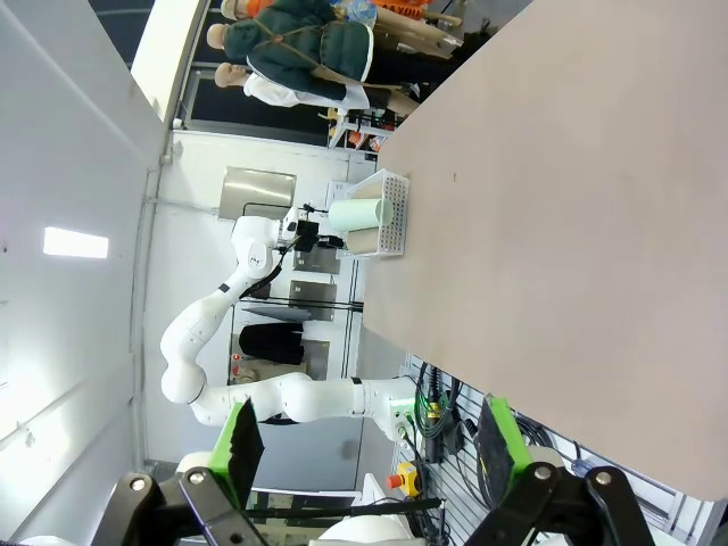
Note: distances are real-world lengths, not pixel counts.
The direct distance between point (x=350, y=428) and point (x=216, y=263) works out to 2.2 metres.
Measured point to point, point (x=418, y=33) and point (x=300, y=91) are 0.9 metres apart.
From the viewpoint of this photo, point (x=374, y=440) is 3.7 metres away.
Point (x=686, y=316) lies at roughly 0.3 metres from the camera.
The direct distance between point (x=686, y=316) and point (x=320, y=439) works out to 4.2 metres.
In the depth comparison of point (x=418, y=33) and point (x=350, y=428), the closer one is point (x=418, y=33).
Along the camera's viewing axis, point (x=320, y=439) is 4.1 metres out.
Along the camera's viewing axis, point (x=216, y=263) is 4.1 metres out.
